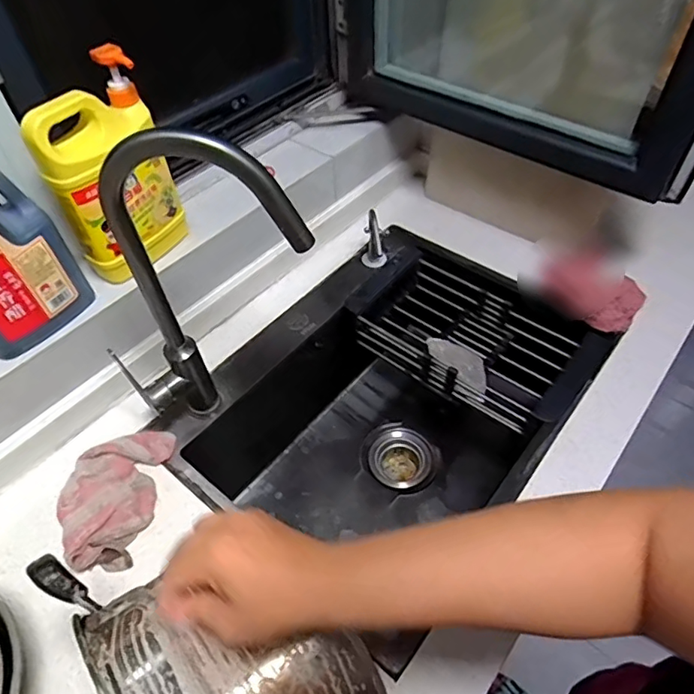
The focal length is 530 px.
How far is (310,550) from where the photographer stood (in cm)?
33.2

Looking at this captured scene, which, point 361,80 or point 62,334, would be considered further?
point 361,80

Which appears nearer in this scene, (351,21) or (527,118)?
(527,118)

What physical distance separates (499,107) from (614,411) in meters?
0.456

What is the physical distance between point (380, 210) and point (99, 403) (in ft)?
1.886

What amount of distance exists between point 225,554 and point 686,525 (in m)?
0.266

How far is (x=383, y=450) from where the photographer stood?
0.910 metres

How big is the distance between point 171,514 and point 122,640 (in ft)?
0.967

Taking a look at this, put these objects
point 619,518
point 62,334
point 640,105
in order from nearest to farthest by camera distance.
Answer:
point 619,518 → point 62,334 → point 640,105

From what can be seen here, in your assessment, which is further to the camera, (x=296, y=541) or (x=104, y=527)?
(x=104, y=527)

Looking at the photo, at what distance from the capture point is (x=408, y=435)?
35.67 inches

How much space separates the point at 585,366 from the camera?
789mm

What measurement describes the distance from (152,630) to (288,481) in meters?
0.522

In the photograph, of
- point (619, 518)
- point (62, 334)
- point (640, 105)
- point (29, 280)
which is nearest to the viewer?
point (619, 518)

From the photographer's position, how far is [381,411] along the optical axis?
1.105 metres

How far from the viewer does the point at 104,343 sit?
0.707 metres

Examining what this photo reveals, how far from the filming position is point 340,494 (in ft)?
2.835

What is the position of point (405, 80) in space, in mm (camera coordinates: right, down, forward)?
(91, -417, 824)

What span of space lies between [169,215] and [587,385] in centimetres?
61.7

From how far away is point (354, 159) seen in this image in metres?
0.914

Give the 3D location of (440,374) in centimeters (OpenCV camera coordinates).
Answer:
(14.3, 4.2, 80.3)

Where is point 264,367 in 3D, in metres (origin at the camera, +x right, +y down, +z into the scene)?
(-0.123, 0.031, 0.781)

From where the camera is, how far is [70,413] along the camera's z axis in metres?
0.709
